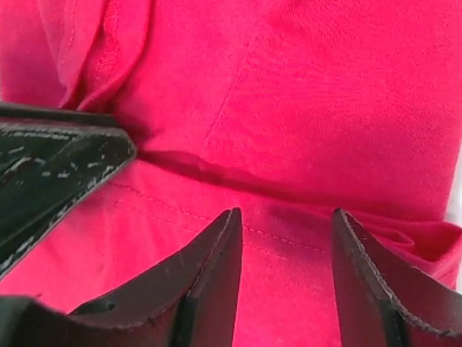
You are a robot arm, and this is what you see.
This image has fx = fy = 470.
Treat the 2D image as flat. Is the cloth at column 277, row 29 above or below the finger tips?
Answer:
above
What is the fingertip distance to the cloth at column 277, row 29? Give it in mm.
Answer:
61 mm
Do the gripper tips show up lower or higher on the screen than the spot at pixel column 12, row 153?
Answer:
lower
